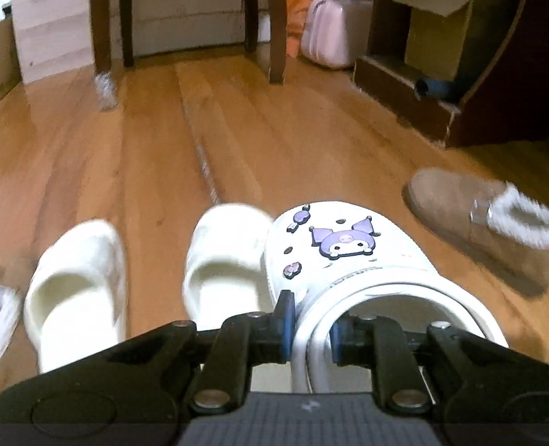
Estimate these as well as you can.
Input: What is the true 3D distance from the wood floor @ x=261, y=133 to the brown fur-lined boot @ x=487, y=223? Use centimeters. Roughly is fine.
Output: 41
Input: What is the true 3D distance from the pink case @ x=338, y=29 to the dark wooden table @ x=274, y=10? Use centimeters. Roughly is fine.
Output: 22
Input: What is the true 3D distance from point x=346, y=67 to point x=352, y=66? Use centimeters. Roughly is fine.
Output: 2
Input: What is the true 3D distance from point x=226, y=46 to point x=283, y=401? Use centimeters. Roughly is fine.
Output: 118
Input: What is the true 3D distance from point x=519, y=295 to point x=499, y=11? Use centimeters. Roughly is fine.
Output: 56
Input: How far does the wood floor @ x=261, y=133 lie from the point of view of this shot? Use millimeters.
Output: 600
